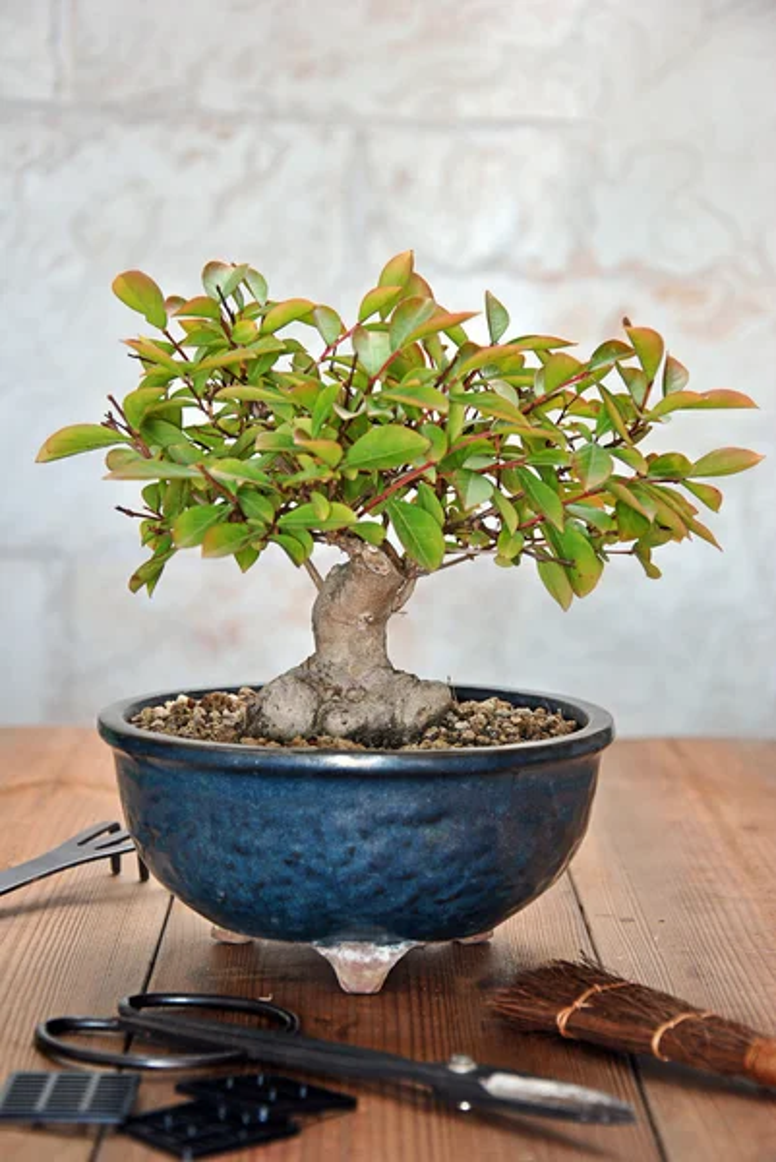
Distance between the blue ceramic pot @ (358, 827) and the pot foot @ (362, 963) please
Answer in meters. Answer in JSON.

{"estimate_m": 0.057}

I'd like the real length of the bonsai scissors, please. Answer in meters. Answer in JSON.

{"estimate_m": 0.170}

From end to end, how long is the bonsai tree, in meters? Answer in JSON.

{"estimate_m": 0.235}

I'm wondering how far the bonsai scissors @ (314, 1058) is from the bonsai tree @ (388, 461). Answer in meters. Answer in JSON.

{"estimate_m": 0.184}

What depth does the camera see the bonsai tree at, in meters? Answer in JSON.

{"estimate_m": 0.657}

